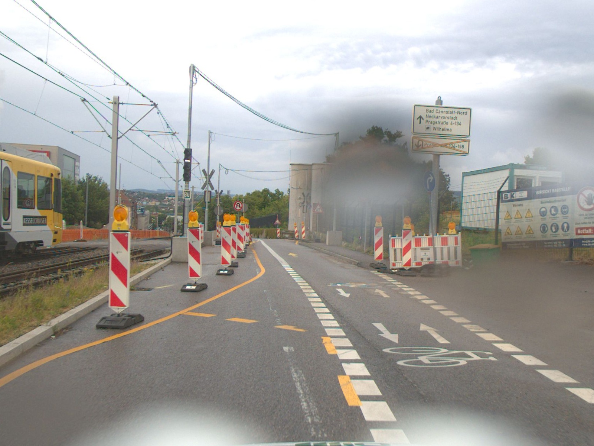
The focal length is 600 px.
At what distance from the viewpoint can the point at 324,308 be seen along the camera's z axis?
10435 mm

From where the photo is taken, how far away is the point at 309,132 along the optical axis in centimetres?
3257

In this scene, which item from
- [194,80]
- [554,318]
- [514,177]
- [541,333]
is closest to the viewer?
[541,333]

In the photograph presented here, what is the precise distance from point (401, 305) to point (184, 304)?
389cm

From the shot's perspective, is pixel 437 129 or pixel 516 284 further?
pixel 437 129

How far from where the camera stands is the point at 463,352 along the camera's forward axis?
6965 millimetres

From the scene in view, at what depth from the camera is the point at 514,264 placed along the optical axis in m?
17.2

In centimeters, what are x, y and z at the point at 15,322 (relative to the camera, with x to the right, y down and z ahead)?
(-363, 122, 784)

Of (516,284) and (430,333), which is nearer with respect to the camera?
(430,333)

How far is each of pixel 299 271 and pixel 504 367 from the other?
11911 millimetres

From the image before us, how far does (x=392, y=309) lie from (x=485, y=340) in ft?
9.12

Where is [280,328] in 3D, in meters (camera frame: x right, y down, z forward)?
(-0.23, 1.40, 8.40)

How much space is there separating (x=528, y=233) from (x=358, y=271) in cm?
508

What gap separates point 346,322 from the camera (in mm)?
9043

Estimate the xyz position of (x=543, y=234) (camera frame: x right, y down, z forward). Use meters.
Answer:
(6.89, 0.31, 16.62)

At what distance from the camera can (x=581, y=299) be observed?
1106 centimetres

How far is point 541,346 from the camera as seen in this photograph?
7.31m

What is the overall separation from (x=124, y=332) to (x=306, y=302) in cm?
384

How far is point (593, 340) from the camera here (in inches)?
303

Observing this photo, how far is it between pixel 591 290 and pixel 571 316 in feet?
8.86

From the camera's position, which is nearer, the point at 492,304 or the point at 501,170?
the point at 492,304

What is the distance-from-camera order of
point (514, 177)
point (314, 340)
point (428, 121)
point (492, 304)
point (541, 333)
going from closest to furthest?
point (314, 340), point (541, 333), point (492, 304), point (428, 121), point (514, 177)

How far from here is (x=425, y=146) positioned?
18.9 m
